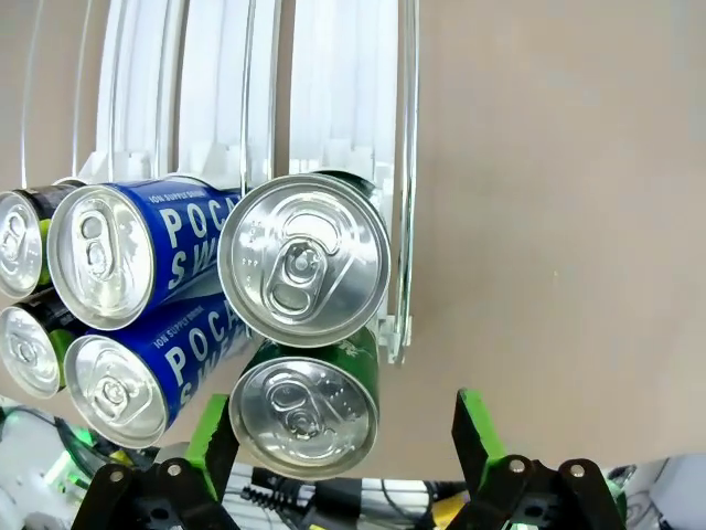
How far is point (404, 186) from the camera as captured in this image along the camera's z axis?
0.243 m

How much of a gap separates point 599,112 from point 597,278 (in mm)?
118

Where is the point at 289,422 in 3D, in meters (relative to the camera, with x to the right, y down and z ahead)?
(-0.021, 0.049, 0.126)

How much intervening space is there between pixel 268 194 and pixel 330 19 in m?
0.171

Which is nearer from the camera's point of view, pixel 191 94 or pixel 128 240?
pixel 128 240

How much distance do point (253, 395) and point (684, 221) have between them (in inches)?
12.70

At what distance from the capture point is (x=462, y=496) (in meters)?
0.442

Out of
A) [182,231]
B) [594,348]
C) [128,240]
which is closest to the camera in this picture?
[128,240]

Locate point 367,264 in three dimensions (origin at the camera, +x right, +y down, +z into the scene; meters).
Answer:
(0.004, -0.003, 0.113)

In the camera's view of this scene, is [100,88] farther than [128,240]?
Yes

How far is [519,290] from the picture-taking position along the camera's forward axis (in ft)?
0.843

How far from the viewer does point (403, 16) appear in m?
0.215

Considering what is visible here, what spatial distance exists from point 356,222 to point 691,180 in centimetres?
29.4

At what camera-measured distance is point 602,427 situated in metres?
0.283

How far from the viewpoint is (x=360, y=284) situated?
11.4 cm

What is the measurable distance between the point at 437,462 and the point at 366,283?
0.243m

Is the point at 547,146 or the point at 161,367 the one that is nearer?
the point at 161,367

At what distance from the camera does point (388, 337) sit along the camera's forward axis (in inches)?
10.07

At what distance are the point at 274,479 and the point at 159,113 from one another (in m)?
0.444

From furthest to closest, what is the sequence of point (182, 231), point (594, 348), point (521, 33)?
1. point (594, 348)
2. point (521, 33)
3. point (182, 231)

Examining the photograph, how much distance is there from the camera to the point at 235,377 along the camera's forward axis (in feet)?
0.942

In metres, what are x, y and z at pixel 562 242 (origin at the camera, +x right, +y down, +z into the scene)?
(0.141, -0.022, 0.247)

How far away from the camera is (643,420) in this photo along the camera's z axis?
28.0cm
